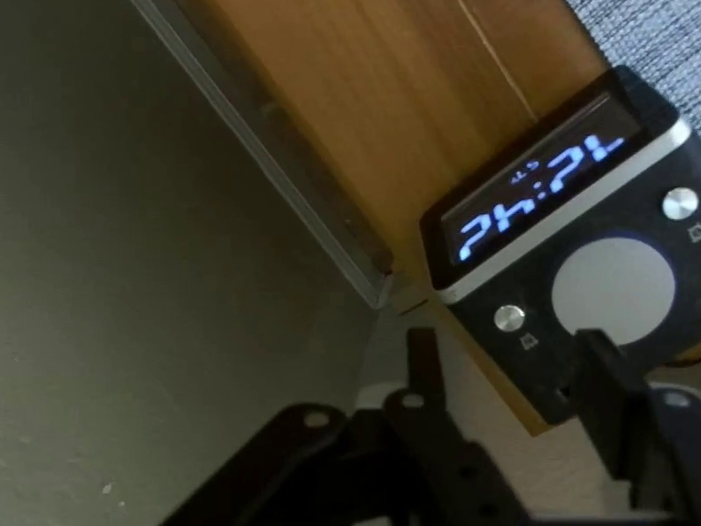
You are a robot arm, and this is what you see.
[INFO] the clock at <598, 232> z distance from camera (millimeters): 206
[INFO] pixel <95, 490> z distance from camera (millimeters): 398
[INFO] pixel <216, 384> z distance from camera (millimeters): 538
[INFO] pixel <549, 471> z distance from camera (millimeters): 408
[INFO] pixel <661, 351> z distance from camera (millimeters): 216
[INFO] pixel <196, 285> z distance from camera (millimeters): 586
